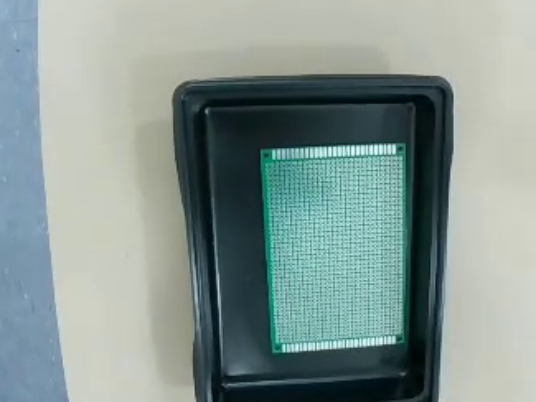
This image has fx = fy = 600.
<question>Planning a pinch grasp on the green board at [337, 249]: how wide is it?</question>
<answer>Around 0.080 m across.</answer>
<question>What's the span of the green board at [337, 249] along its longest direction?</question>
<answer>Around 0.118 m, longest side.</answer>
